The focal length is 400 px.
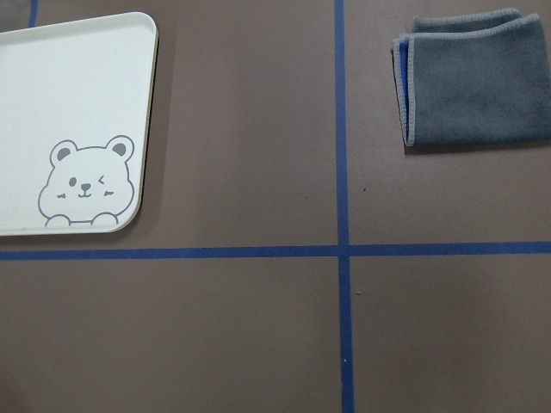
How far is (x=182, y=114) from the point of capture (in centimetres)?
43.3

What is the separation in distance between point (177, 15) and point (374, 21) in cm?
22.8

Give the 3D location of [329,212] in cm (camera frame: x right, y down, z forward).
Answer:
(4.9, 0.7, 37.1)

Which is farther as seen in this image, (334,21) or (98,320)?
(334,21)

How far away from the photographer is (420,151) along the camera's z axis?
368mm

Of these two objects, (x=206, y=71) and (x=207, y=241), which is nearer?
(x=207, y=241)

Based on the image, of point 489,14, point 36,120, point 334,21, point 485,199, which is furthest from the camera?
point 36,120

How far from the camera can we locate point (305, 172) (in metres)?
0.386

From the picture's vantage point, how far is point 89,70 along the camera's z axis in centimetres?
47.4

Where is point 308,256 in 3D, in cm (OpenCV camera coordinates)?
(2.9, 4.7, 36.4)

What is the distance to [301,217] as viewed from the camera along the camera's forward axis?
37.5 cm

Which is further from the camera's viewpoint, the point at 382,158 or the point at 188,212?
the point at 188,212

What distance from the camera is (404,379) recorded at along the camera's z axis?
1.057 ft

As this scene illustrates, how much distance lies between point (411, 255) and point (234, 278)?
0.161m

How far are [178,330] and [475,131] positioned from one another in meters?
0.325

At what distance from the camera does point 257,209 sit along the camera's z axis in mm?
386

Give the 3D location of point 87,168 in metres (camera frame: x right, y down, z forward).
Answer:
(-0.208, -0.041, 0.437)

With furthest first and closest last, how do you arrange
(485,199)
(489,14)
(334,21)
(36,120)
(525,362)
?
(36,120)
(334,21)
(489,14)
(485,199)
(525,362)

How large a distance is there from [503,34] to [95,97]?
433 mm

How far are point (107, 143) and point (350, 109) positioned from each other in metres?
0.267

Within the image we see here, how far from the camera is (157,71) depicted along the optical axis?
1.494ft

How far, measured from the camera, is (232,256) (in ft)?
1.241

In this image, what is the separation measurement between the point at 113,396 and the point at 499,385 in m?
0.331
